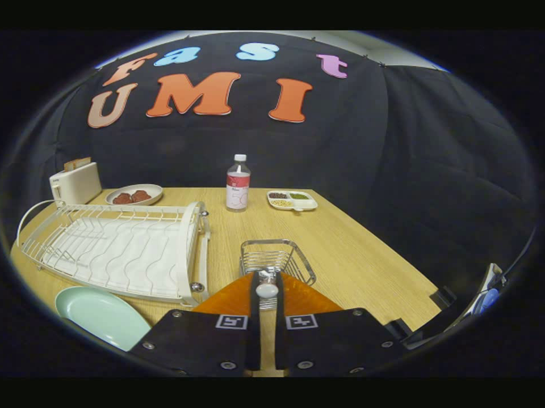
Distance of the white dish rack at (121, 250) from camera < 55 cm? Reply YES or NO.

YES

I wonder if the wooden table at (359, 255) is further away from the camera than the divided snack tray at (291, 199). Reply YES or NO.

NO

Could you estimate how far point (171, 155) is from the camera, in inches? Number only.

25.3

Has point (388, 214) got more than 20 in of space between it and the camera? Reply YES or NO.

YES

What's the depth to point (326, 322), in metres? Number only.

0.062

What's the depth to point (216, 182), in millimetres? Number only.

749

